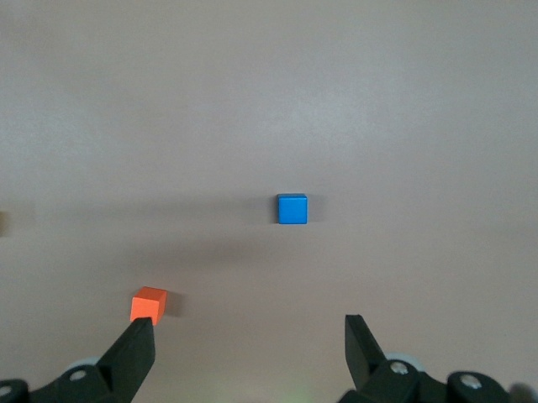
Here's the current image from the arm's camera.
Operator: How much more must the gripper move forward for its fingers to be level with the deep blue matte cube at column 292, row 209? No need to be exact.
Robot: Roughly 41 centimeters
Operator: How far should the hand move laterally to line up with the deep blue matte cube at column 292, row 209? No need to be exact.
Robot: Right by 5 centimeters
